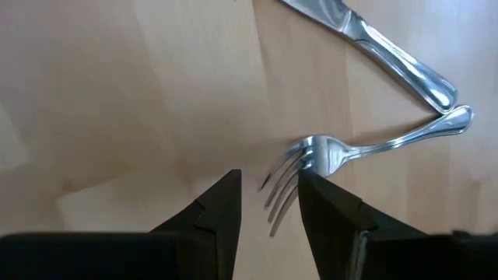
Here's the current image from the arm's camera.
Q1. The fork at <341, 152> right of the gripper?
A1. Yes

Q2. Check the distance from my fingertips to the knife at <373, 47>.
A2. 9.0 centimeters

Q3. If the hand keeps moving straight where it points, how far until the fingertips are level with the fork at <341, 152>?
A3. 3.3 centimeters

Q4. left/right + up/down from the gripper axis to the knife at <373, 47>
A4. Right by 5.6 centimeters; up by 5.5 centimeters

